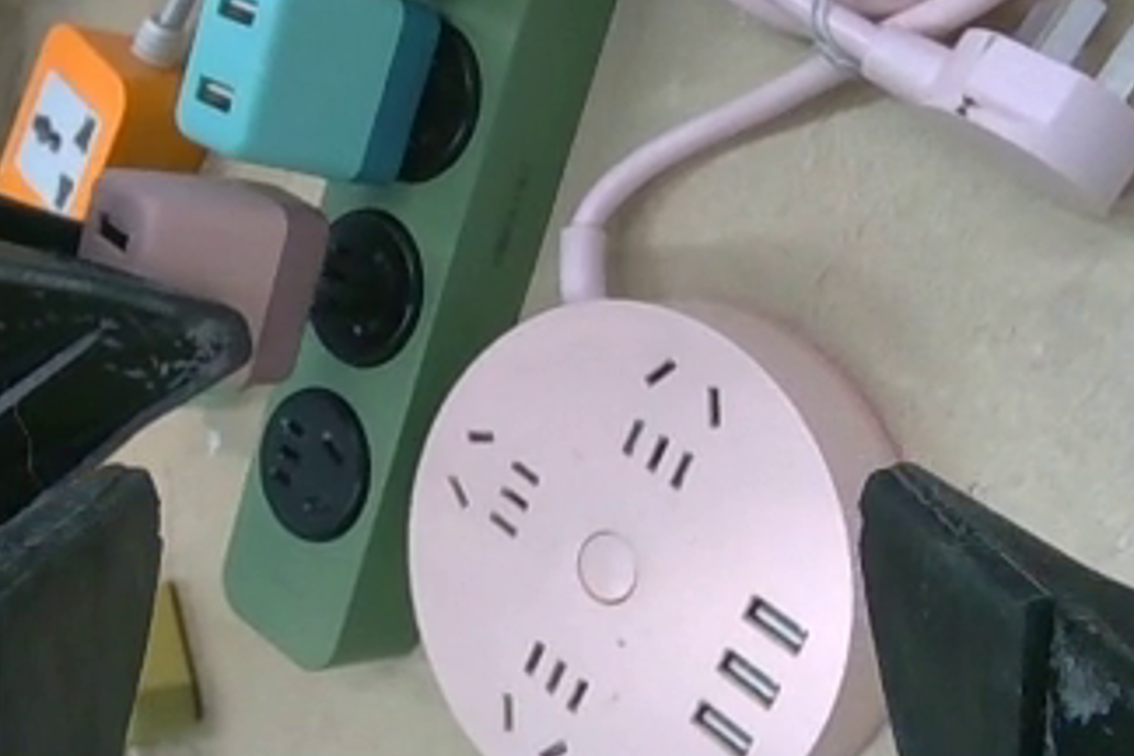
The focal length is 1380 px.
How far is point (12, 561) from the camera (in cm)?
11.3
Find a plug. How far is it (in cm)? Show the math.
Position in the image: (306, 71)
Endpoints: (196, 42), (419, 103)
Size in pixels = sqrt((419 - 196)^2 + (103 - 42)^2) = 231 px
Actual size: about 4.9 cm
Distance from the camera = focal length * actual size / size in pixels = 1380 * 4.9 / 231 = 29.3 cm
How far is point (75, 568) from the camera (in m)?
0.12
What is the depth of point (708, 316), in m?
0.27
